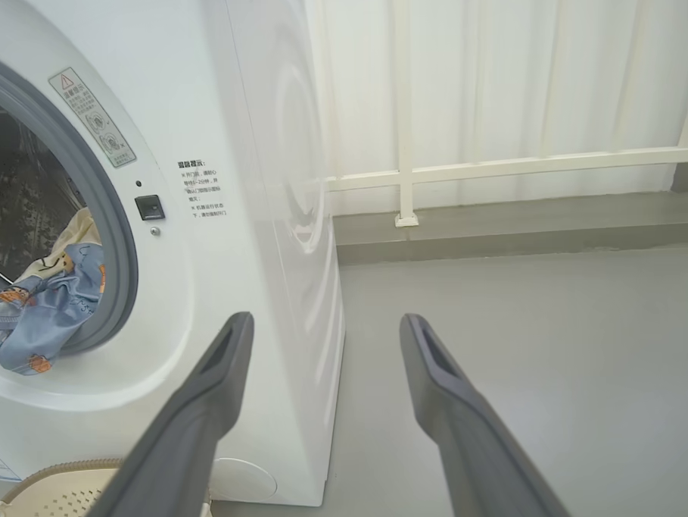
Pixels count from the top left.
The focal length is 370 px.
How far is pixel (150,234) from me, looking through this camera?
I'd estimate 34.5 cm.
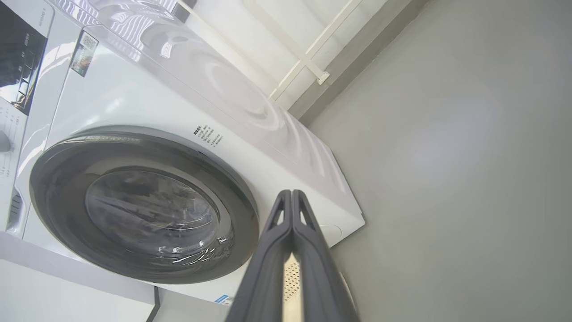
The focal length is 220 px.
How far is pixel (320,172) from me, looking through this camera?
I'd estimate 62.5 cm.
